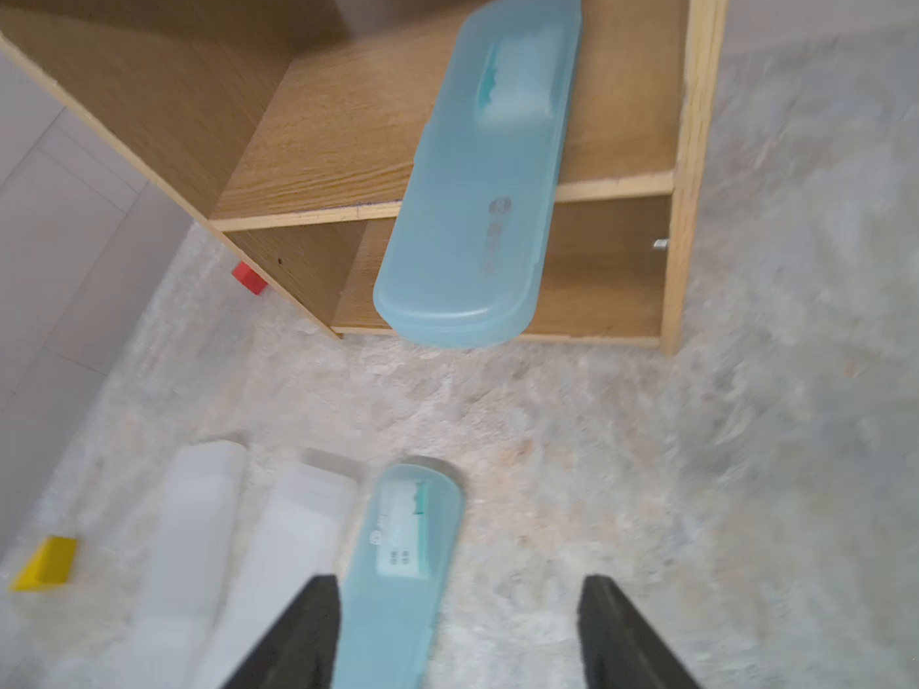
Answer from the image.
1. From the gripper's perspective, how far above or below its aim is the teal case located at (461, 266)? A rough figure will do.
up: 27 mm
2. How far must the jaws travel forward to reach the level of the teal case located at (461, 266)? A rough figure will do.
approx. 126 mm
